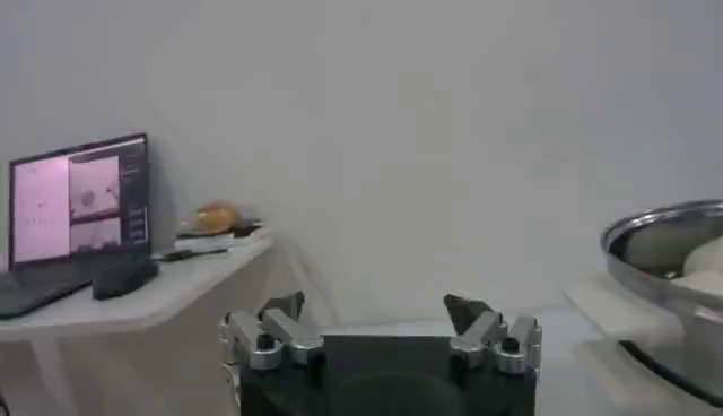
(1) Give an estimate of the distance between pixel (203, 149) and pixel (428, 149). (in centimeters) No need to be exact. Tell me briefly.
Solution: Just about 46 centimeters.
(2) Give an estimate of the distance between pixel (183, 51) and pixel (467, 120). (in centimeters) No need to be exact. Tell me briefly.
Solution: Just about 58 centimeters.
(3) Give an estimate of the distance between pixel (534, 32) and pixel (681, 214). (in centimeters) No need to be exact. Tell me briefly.
Solution: Just about 36 centimeters.
